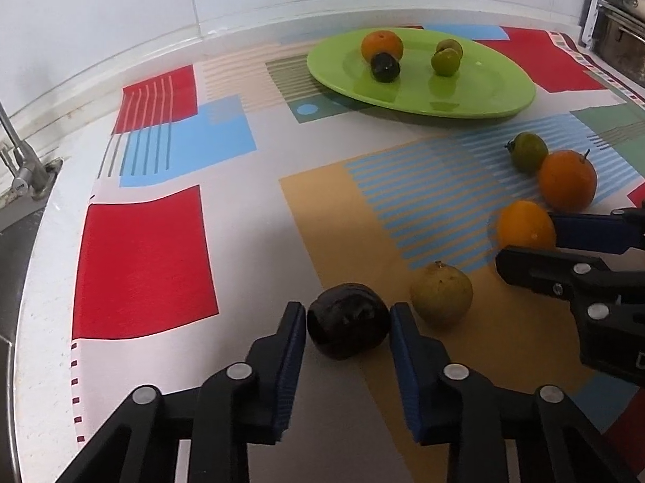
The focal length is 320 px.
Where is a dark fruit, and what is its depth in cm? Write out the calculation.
Location: (348, 328)
Edge pixels: (310, 337), (384, 303)
Apparent span = √((384 − 310)² + (337 − 303)²) = 81 px
Physical span ≈ 3.0 cm
Depth = focal length × physical span ÷ apparent span = 320 × 3.0 ÷ 81 = 11.9 cm
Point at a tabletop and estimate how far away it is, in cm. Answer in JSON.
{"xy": [151, 157], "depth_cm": 21.4}
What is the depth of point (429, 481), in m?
0.091
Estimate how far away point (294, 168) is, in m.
0.200
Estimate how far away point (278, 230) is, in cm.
16.9
